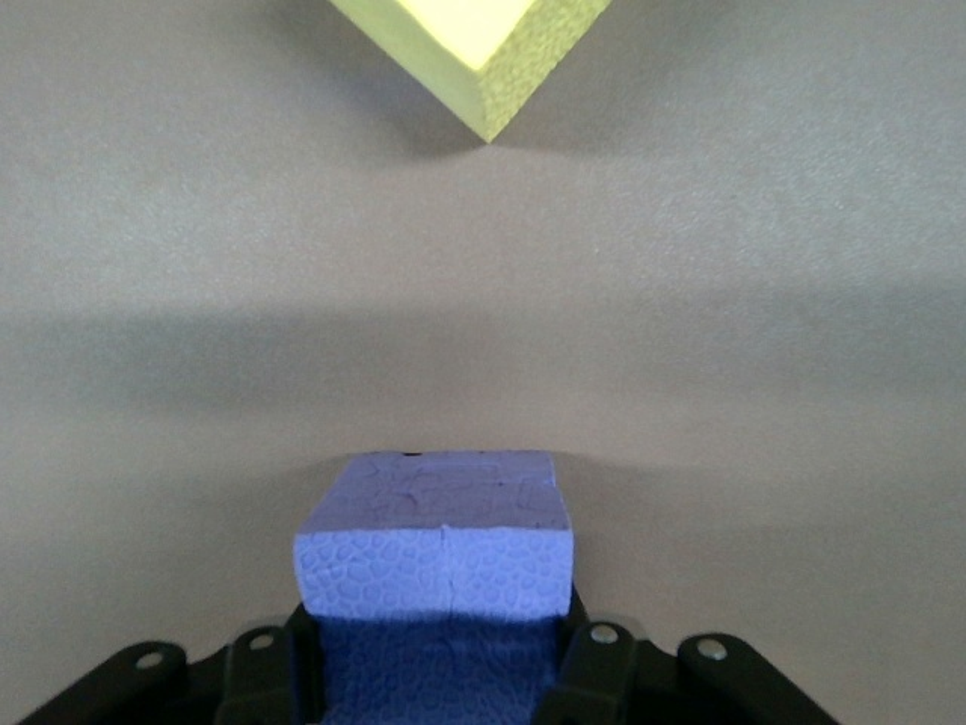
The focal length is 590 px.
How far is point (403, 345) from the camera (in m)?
0.174
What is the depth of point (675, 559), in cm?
17.9
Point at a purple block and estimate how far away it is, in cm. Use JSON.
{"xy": [458, 532], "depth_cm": 11.8}
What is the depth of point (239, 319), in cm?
17.5
